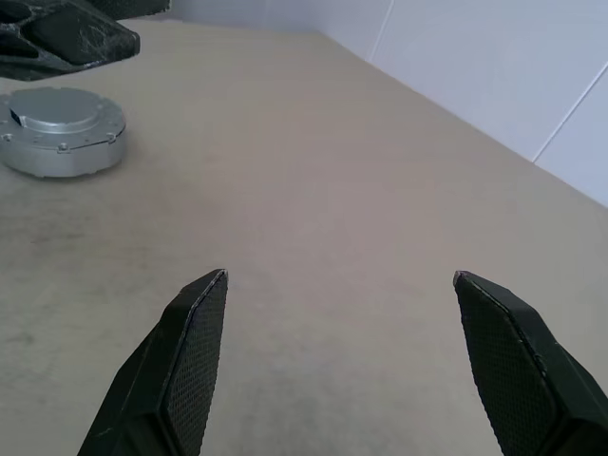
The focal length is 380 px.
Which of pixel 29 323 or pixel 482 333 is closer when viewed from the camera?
pixel 482 333

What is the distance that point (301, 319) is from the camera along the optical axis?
228mm

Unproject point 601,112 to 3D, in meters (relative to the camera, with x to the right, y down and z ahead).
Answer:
(0.416, -0.157, 0.509)

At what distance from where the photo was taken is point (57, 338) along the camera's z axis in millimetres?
182

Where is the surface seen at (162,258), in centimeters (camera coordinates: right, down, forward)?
(-8.7, 2.0, 24.0)

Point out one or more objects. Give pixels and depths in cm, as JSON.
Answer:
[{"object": "round silvery housing", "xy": [62, 131], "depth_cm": 26.4}]

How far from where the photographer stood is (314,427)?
179 millimetres

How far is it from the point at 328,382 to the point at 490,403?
0.126 m

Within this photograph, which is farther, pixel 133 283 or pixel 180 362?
pixel 133 283

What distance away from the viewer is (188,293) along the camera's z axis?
0.288 ft

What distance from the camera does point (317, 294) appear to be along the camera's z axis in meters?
0.248

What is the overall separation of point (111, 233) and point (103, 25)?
168mm

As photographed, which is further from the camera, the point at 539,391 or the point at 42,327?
the point at 42,327

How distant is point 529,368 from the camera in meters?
0.070

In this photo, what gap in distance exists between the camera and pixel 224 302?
10.3 centimetres

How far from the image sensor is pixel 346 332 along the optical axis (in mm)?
228

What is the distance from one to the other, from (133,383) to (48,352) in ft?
0.477

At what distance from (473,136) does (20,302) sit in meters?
0.597
